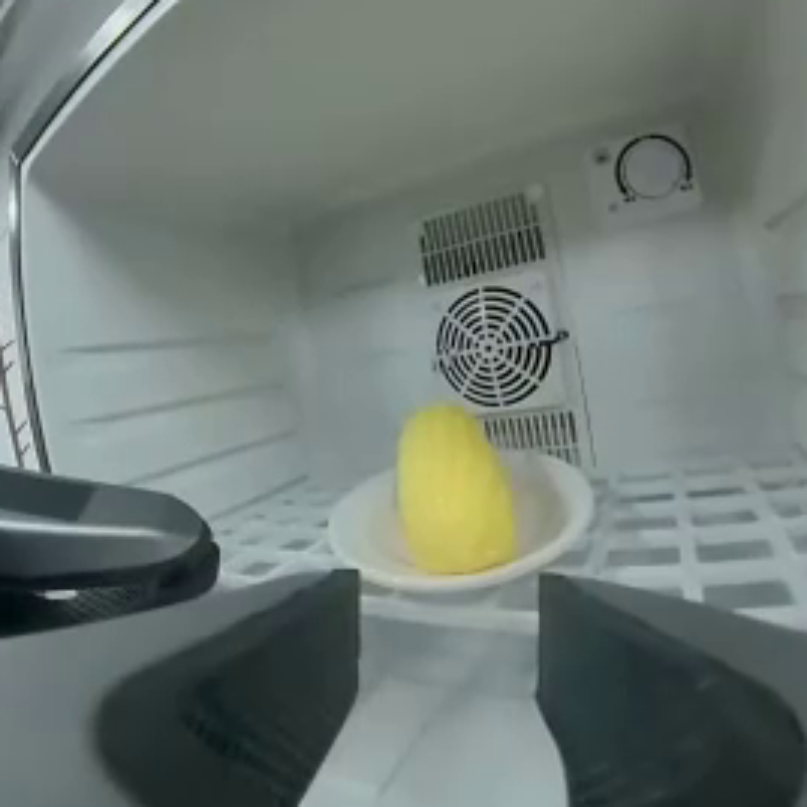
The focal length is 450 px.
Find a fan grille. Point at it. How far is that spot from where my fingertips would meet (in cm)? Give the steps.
Where the fingertips would meet: at (423, 562), depth ≈ 10.7 cm
Fan grille: at (492, 341), depth ≈ 30.9 cm
Ahead = object depth - fingertip depth = 30.9 - 10.7 = 20.2 cm
Right of the fingertips ≈ 3.5 cm
Down from the fingertips ≈ -5.8 cm
Total distance = √(ahead² + right² + down²) = √(20.2² + 3.5² + (-5.8)²) = 21.3 cm
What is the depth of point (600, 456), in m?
0.290
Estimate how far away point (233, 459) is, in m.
0.305
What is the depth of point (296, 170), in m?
0.285
